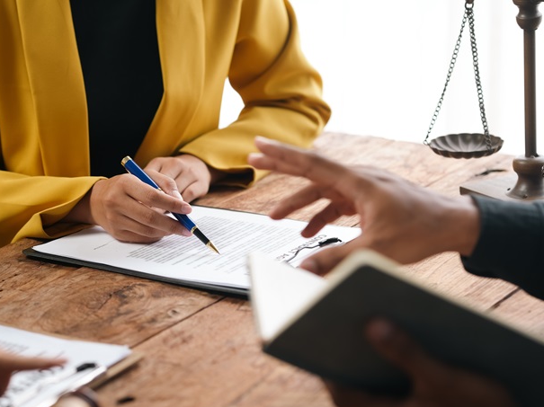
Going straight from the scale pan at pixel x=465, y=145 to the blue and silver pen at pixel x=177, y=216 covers 0.32m.
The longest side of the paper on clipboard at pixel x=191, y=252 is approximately 0.30m.
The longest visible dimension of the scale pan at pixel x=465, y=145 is 0.07m.
